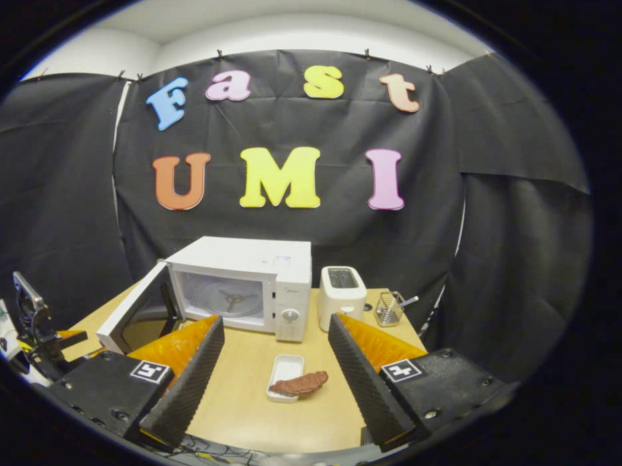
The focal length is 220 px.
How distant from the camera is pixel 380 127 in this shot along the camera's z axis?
32.86 inches

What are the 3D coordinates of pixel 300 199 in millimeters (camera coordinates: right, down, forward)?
(-44, -165, 924)

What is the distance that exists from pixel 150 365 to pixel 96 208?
1103mm

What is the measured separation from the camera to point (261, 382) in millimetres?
379

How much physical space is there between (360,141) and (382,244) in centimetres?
53.6

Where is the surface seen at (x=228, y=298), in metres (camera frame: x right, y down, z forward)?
(-0.276, 0.258, 0.661)

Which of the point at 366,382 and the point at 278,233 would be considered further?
the point at 278,233

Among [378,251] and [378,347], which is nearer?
[378,347]

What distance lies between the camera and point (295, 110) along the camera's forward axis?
2.716 ft

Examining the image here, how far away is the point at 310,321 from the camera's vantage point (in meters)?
0.651

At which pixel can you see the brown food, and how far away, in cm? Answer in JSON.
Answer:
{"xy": [299, 383], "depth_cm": 34.6}

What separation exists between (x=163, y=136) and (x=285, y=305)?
1037mm

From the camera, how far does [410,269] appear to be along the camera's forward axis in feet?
3.195

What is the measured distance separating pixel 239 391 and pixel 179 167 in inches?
40.08

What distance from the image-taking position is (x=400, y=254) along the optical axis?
95.9cm

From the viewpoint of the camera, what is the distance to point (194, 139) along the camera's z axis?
792 millimetres

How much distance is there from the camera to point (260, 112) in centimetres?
81.6

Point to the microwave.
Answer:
(239,288)

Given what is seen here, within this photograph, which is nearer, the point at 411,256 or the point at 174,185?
the point at 174,185
